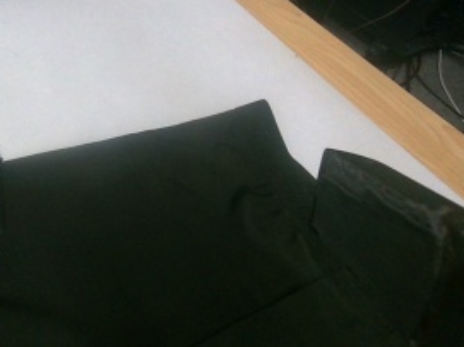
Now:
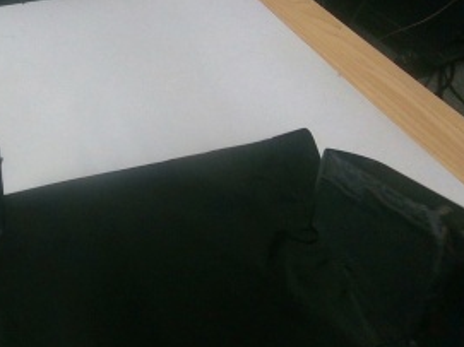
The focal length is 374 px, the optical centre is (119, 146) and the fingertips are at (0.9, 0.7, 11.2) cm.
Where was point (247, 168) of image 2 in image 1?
[212, 135]
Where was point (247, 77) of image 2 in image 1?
[212, 59]
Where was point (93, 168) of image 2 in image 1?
[74, 139]
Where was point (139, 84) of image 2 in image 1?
[113, 67]
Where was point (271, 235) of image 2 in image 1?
[234, 191]
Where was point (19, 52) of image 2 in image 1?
[2, 41]
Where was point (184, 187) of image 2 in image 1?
[155, 153]
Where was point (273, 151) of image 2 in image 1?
[234, 120]
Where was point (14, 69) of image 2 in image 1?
out of view
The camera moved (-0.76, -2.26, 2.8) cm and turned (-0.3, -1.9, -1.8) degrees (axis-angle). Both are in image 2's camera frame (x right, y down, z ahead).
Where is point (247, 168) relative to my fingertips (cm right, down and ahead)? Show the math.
Match in image 1: (212, 135)
Lens distortion: small
Without the rotation = (212, 135) rotated by (0.3, 1.9, 1.8) degrees = (226, 136)
Disparity in y = 136 - 168 = -32 px
Pixels from centre = 136 - 146 = -10 px
Depth = (focal length * move down - pixels from centre * move ahead) / disparity = (374 * (-2.26) - (-10) * 2.8) / (-32) = (-845.24 - (-28)) / (-32) = -817.24 / (-32) = 25.5 cm
Right of the camera = (x - centre x) * depth / focal length = (247 - 119) * 25.5 / 374 = 8.7 cm
Down from the camera = (y - centre y) * depth / focal length = (168 - 146) * 25.5 / 374 = 1.5 cm
From the fingertips = (right, down, depth) - fingertips = (8.7, 1.5, 25.5) - (0.9, 0.7, 11.2) = (7.8, 0.8, 14.3) cm
Between the fingers? no
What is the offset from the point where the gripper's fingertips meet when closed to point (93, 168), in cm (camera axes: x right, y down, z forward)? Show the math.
Match in image 1: (74, 139)
Lens distortion: small
Without the rotation = (74, 139) rotated by (0.3, 1.9, 1.8) degrees = (87, 136)
Disparity in y = 136 - 168 = -32 px
Pixels from centre = 136 - 146 = -10 px
Depth = (focal length * move down - pixels from centre * move ahead) / disparity = (374 * (-2.26) - (-10) * 2.8) / (-32) = (-845.24 - (-28)) / (-32) = -817.24 / (-32) = 25.5 cm
Right of the camera = (x - centre x) * depth / focal length = (93 - 119) * 25.5 / 374 = -1.8 cm
Down from the camera = (y - centre y) * depth / focal length = (168 - 146) * 25.5 / 374 = 1.5 cm
From the fingertips = (right, down, depth) - fingertips = (-1.8, 1.5, 25.5) - (0.9, 0.7, 11.2) = (-2.7, 0.8, 14.3) cm
Between the fingers? no
